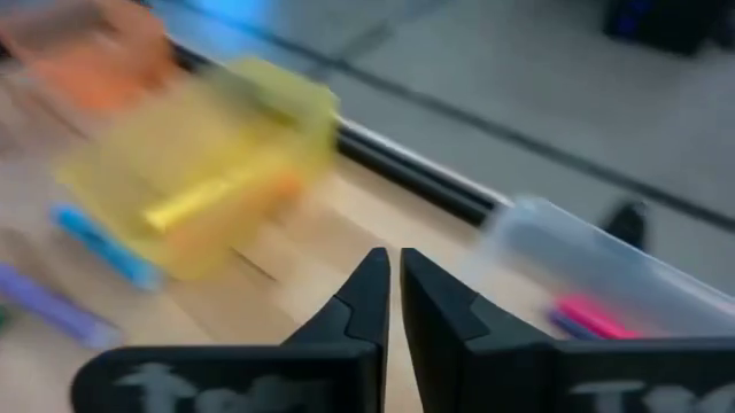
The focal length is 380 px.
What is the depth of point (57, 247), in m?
0.30
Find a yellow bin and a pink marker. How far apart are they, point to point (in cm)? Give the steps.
Yellow bin: pixel (218, 150), depth ≈ 36.5 cm
Pink marker: pixel (578, 308), depth ≈ 23.6 cm
Difference in the image plane ≈ 30.2 cm
Depth difference = 36.5 - 23.6 = 12.9 cm
Straight-line distance = √(difference in the image plane² + depth difference²) = √(30.2² + 12.9²) = 32.8 cm
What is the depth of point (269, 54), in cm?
209.4
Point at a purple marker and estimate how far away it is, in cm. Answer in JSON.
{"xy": [90, 330], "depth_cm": 23.8}
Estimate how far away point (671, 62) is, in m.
1.88
